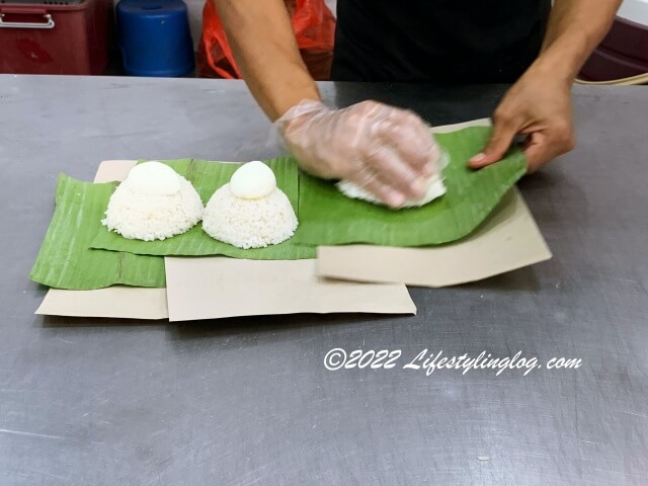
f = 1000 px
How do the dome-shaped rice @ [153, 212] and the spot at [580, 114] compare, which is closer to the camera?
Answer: the dome-shaped rice @ [153, 212]
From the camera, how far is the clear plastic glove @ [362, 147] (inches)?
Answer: 41 inches
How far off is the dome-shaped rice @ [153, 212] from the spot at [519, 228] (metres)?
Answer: 0.37 metres
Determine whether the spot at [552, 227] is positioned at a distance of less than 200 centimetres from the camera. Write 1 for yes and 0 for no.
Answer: 1
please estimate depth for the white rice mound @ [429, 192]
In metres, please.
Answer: 1.05 metres
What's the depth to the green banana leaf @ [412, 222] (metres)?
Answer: 1.03 metres
